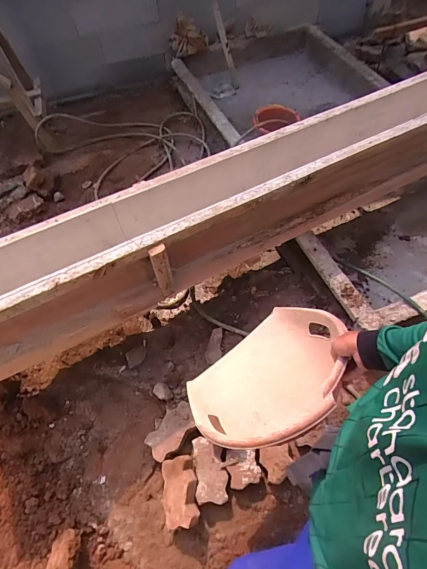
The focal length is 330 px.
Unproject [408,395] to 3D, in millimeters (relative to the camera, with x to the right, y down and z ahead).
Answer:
(169, 96, 290)

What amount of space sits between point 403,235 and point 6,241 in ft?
5.882

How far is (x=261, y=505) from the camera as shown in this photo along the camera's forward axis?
3.923ft

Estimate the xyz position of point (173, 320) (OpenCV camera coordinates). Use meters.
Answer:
(-0.188, 0.169, 1.588)

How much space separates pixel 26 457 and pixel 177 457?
2.065 feet

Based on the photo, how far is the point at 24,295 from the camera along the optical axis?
3.285ft

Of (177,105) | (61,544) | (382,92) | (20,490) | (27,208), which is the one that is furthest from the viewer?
(177,105)

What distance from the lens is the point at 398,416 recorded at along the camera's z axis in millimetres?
301

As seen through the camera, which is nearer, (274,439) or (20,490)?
(274,439)

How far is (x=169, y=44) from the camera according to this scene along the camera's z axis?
7.313 ft

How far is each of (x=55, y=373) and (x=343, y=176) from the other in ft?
4.958

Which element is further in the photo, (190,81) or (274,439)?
(190,81)

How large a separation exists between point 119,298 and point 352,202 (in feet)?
3.711

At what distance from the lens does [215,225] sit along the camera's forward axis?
47.66 inches

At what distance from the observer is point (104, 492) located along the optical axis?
125.3 cm

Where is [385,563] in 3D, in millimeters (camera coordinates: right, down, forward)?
(120, 194, 232)

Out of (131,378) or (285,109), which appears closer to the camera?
(131,378)

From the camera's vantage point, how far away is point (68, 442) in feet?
4.447

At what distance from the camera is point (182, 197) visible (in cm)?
134.6

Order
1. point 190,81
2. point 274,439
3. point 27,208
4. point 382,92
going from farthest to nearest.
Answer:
point 190,81, point 27,208, point 382,92, point 274,439

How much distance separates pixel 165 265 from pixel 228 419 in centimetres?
54.7

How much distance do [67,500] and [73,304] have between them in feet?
2.530

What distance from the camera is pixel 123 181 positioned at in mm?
2109
